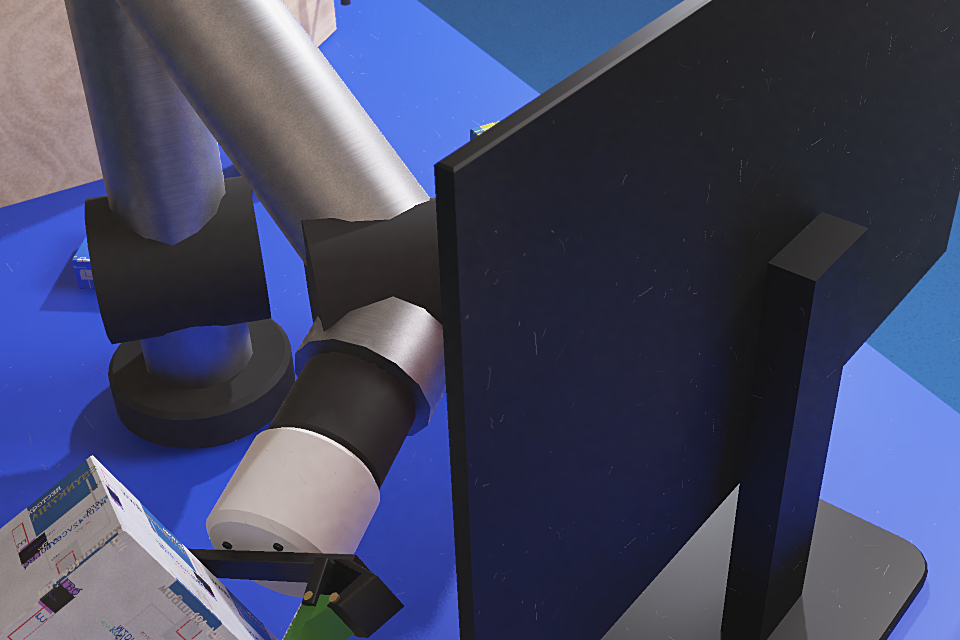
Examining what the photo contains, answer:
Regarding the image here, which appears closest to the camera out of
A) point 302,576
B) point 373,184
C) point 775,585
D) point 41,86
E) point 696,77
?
point 696,77

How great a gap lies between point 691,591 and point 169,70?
44.1 cm

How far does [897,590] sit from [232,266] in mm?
472

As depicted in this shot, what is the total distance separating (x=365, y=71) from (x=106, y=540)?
96.0cm

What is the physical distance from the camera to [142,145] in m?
0.843

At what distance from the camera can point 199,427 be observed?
0.937 metres

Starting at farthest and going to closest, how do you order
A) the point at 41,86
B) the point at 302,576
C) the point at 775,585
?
the point at 41,86, the point at 775,585, the point at 302,576

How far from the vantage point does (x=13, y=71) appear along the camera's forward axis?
1154 mm

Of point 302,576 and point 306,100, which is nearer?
point 302,576

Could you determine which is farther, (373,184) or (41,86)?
(41,86)

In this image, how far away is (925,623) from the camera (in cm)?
81.3

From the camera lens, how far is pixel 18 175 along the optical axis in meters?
1.207

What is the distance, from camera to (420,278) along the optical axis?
0.688 meters

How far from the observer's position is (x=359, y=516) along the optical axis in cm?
63.8

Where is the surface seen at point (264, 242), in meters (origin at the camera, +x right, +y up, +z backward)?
(-0.187, 0.067, -1.159)

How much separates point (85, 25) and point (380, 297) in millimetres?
280

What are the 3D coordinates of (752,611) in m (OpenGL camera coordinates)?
(0.157, -0.168, -0.772)

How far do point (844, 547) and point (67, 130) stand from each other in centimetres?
77.0

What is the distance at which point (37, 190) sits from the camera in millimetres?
1224

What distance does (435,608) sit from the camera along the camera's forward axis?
0.832m

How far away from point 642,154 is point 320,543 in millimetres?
243

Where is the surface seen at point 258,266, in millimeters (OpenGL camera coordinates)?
(-148, 36, -891)

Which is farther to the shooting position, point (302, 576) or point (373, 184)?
point (373, 184)
